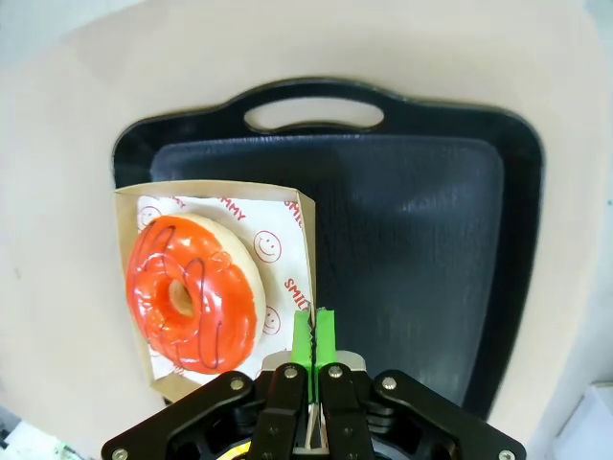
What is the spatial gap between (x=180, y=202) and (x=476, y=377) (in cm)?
25.4

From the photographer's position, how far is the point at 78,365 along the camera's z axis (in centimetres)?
33.8

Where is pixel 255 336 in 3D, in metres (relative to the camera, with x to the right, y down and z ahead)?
(-0.026, 0.049, 0.168)

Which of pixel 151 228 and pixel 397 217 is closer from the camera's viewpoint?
pixel 151 228

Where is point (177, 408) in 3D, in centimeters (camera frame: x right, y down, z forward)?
(-3.6, 4.6, 8.3)

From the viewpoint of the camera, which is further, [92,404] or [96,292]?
[92,404]

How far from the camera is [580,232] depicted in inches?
8.01

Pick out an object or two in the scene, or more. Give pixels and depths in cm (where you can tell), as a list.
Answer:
- box wall (306, 220)
- red donut (196, 292): 16.0 cm

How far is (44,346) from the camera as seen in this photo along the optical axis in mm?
344

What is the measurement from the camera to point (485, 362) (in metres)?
0.236

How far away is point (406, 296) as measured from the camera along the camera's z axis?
0.236 meters

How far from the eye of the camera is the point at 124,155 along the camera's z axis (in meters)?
0.217

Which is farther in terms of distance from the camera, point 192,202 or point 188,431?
point 192,202

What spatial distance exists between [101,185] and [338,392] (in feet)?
0.853

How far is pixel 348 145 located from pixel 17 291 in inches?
16.67

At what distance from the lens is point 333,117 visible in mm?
205

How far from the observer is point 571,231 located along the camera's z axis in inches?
8.07

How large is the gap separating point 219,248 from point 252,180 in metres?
0.082
